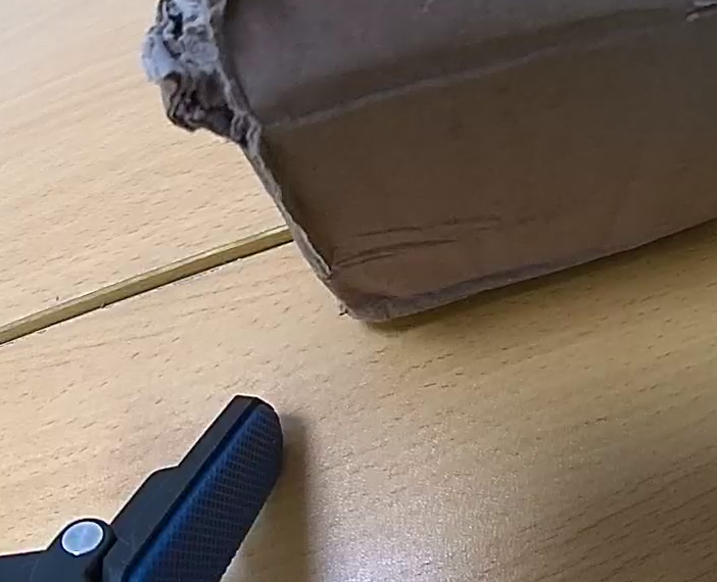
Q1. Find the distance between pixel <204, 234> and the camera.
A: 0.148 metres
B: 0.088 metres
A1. A: 0.148 metres

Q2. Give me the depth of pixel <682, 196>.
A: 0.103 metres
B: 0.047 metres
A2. A: 0.103 metres

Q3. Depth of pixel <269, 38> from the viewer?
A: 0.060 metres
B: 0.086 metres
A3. A: 0.060 metres

